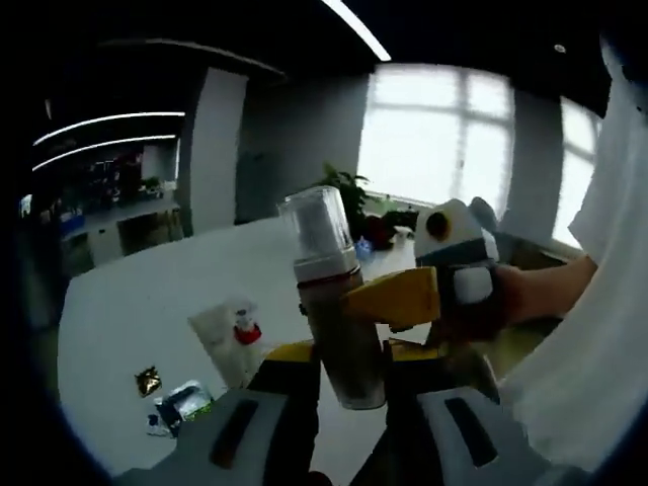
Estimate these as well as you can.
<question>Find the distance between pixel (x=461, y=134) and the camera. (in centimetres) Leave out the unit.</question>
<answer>172.2</answer>
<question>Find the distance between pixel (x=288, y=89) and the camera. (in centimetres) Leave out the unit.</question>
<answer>245.3</answer>
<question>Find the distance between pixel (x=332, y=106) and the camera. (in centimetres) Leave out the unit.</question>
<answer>227.4</answer>
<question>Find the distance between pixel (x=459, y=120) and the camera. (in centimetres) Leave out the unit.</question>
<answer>168.7</answer>
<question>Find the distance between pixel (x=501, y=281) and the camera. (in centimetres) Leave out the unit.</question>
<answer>15.9</answer>
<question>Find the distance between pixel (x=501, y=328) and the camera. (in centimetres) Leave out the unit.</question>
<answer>16.1</answer>
